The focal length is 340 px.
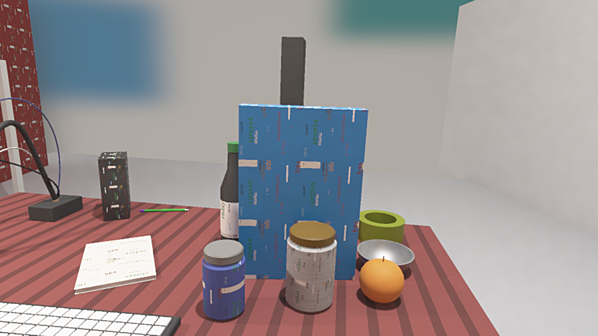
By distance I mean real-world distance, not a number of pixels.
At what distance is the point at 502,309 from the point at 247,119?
2.05 meters

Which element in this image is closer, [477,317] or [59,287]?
[477,317]

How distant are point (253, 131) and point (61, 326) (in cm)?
37.9

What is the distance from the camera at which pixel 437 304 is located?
56.5 cm

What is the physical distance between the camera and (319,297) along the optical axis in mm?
521

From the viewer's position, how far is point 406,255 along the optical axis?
0.68 metres

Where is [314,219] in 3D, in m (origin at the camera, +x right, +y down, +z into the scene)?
(0.026, 0.090, 0.598)

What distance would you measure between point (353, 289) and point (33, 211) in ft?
2.58

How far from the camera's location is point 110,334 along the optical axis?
445 millimetres

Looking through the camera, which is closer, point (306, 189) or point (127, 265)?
point (306, 189)

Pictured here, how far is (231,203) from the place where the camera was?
67.5 centimetres

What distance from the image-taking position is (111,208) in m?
0.85

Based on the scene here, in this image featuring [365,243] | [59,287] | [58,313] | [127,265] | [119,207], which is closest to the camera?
[58,313]

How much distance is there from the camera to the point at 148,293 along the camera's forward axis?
56.3 cm

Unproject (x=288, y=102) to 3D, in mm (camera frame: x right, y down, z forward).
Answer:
(-56, -359, 1860)

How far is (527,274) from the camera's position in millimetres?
2333

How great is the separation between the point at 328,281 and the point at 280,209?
0.14m
